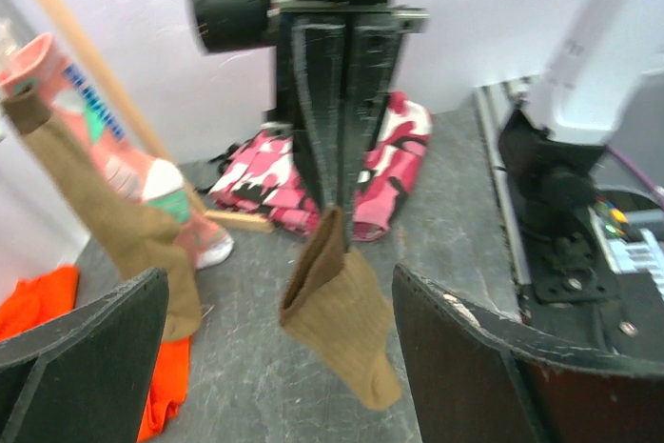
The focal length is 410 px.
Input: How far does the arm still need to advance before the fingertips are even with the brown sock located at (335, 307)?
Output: 3.6 centimetres
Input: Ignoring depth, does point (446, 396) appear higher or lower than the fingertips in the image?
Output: Lower
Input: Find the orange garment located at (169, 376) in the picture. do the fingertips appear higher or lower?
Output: Higher
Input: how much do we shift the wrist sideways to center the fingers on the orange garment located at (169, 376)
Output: 13.7 centimetres left
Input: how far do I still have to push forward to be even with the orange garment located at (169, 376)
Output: 9.4 centimetres
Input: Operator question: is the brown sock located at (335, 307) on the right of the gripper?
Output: Yep
